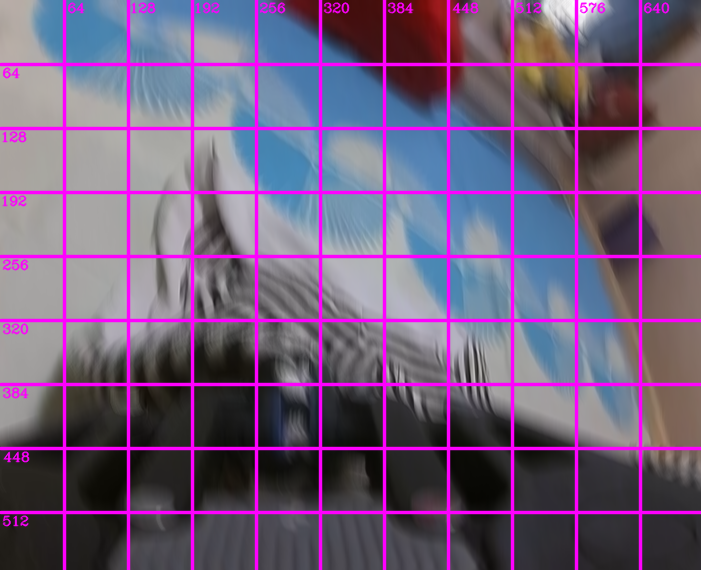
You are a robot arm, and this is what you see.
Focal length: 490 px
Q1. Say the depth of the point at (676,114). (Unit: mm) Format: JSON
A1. {"estimate_mm": 1527}

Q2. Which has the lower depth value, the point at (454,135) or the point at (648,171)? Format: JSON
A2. {"estimate": "point at (454,135)"}

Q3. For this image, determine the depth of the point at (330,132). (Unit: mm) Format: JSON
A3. {"estimate_mm": 705}

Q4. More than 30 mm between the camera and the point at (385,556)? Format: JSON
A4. {"estimate": true}

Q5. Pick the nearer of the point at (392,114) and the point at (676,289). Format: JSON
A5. {"estimate": "point at (392,114)"}

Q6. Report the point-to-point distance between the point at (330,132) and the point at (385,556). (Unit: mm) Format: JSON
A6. {"estimate_mm": 701}

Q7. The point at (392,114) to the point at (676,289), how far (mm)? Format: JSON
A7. {"estimate_mm": 1329}

